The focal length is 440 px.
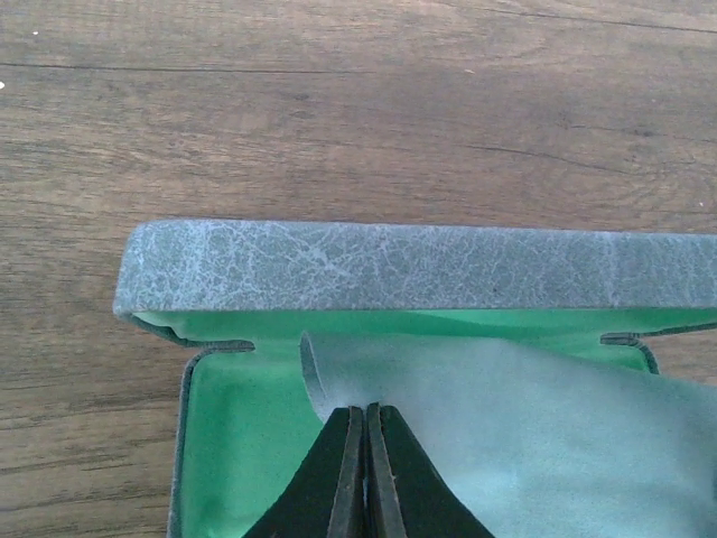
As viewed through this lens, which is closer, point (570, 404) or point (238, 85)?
point (570, 404)

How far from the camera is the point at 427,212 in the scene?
0.182 m

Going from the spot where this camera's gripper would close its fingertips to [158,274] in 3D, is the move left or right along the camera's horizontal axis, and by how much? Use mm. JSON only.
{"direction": "left", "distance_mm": 34}

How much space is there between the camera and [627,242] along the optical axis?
0.089 metres

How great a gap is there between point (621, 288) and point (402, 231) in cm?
4.5

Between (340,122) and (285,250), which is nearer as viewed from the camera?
(285,250)

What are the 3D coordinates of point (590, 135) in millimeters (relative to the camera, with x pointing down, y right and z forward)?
(-67, 111, 211)

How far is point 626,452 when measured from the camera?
129 mm

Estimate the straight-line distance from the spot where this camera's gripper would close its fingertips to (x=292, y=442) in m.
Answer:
0.056

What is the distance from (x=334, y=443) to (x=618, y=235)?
7.0cm

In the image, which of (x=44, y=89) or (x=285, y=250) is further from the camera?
(x=44, y=89)

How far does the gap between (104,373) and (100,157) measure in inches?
3.28

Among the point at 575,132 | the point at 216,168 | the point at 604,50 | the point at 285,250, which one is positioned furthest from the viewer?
the point at 604,50

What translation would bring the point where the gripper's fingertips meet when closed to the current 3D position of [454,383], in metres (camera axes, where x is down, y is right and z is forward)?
(-0.002, 0.026, 0.033)

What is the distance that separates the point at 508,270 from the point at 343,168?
0.115 meters

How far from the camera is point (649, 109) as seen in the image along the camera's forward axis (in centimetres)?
22.4

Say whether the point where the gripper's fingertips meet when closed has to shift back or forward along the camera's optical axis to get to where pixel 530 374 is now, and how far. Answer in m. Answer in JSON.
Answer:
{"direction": "forward", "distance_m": 0.039}

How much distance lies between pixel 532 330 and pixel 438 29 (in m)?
0.163

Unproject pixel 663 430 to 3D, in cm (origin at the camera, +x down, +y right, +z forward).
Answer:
(4.7, 9.0, 13.0)

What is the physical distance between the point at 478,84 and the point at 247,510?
0.203 meters

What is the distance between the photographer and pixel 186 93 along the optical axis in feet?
0.603

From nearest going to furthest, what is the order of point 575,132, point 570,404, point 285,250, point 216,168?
point 285,250
point 570,404
point 216,168
point 575,132

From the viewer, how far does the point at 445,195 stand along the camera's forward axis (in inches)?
7.33

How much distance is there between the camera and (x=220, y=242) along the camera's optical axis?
75 millimetres

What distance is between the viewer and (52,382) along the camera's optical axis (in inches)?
5.47

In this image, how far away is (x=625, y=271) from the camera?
87 mm

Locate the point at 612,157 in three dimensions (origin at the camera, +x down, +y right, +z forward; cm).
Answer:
(-5.5, 11.9, 20.8)
